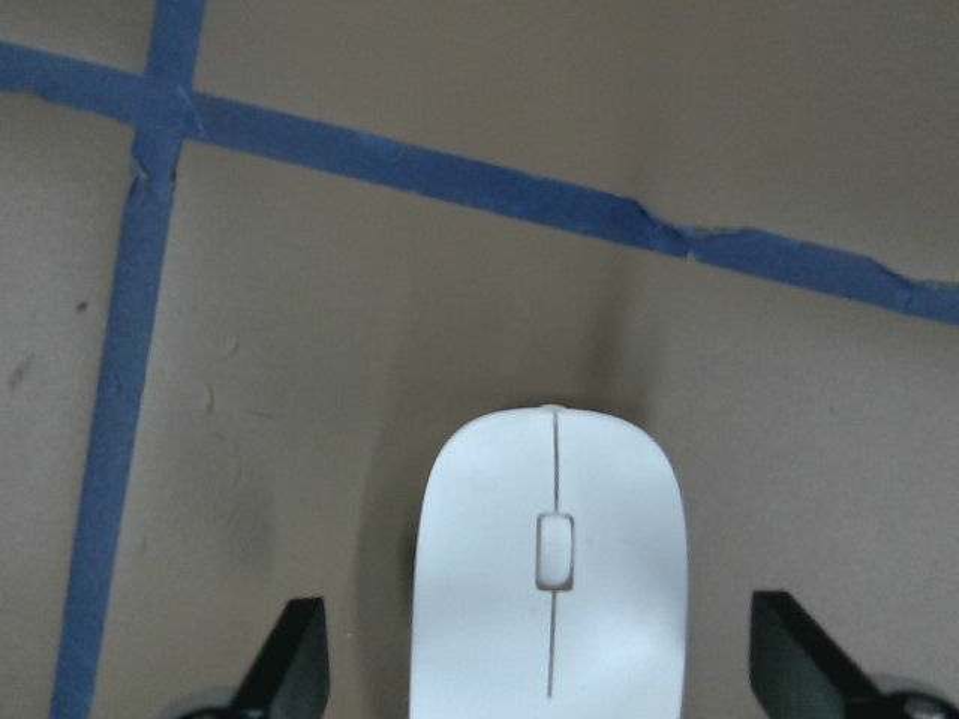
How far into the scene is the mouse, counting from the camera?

137 mm, roughly.

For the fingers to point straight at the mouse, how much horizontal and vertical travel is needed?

Just 1 mm right and 17 mm up.

